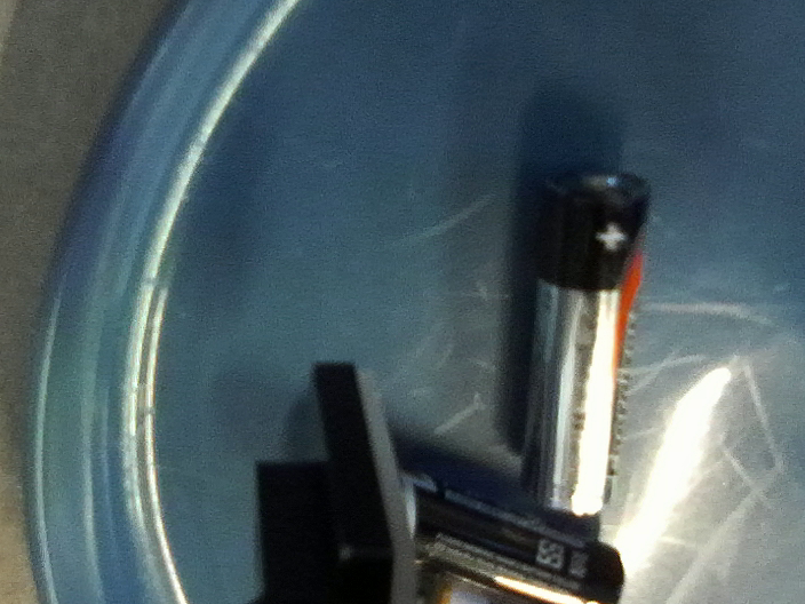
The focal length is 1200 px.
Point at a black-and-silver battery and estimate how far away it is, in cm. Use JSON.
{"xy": [592, 204], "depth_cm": 16.3}
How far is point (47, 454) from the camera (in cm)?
16.5
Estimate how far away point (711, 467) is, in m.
0.19
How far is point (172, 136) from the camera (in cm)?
16.0
